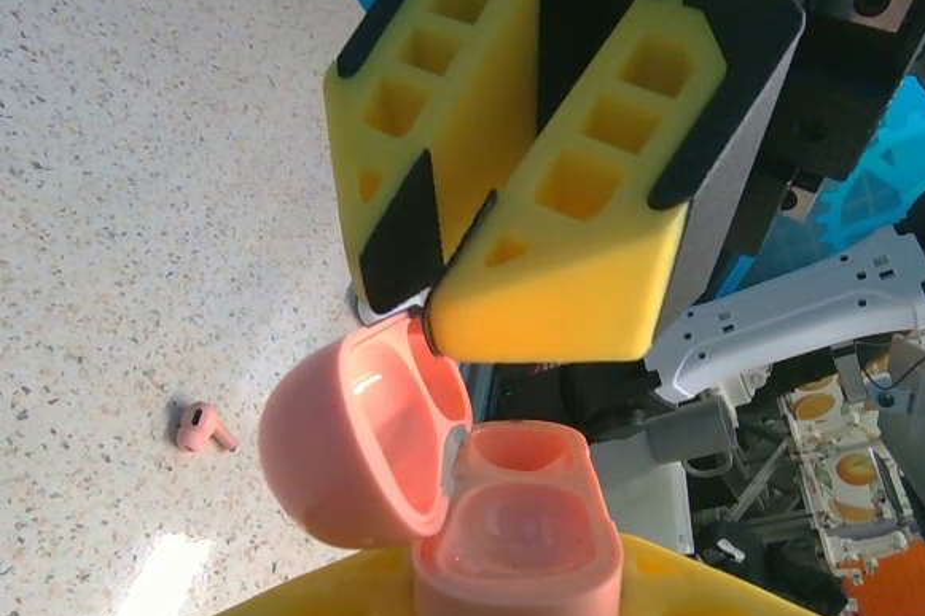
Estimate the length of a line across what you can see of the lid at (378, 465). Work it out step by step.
True span ≈ 1.9 cm
Edges: (331, 346), (408, 539)
Apparent span = √((408 - 331)² + (539 - 346)²) = 208 px
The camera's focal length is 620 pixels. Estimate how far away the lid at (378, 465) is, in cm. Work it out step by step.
Depth = focal length · true span / apparent span = 620 · 1.9 / 208 = 5.7 cm
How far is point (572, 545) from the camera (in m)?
0.07
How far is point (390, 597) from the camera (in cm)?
6.8
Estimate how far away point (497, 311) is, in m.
0.09
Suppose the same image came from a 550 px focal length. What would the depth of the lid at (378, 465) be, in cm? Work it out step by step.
Depth = focal length · true span / apparent span = 550 · 1.9 / 208 = 5.0 cm
